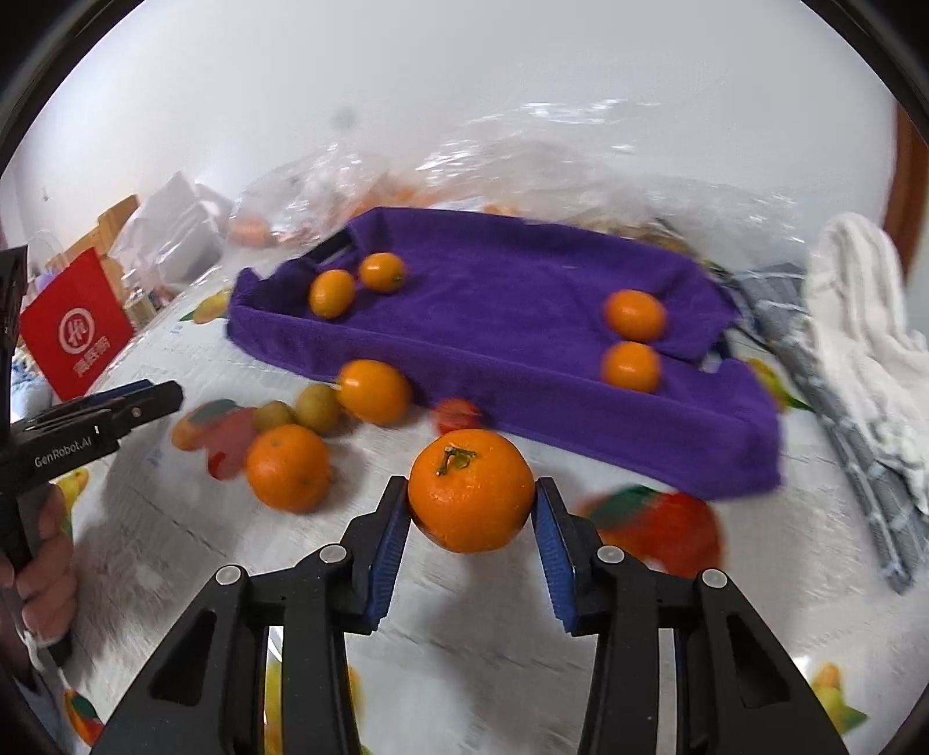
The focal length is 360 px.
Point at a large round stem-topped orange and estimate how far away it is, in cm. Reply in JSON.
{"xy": [472, 486], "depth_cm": 10.0}
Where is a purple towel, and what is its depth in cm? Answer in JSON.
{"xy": [494, 318], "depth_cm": 24.3}
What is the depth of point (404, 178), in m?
0.34
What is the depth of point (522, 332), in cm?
23.2
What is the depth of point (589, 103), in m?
0.26
